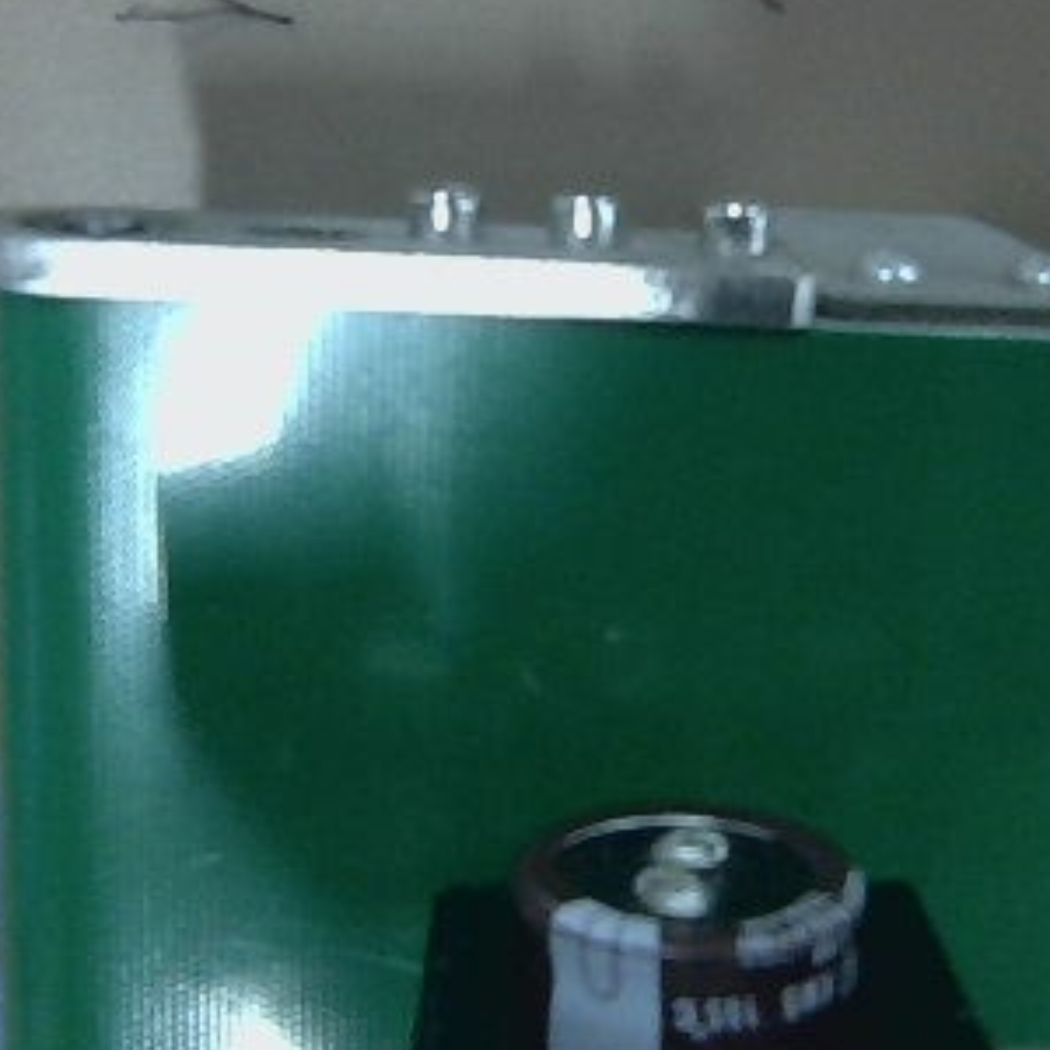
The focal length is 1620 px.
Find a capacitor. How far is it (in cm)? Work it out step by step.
Pixel: (687, 1044)
Opposite edges: (530, 1021), (852, 1021)
Size in the image = 852 − 530 = 322 px
Physical size ≈ 2.7 cm
Depth = focal length × physical size ÷ size in the image = 1620 × 2.7 ÷ 322 = 13.6 cm
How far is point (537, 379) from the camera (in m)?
0.154
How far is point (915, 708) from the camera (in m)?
0.164
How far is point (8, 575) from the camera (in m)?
0.161
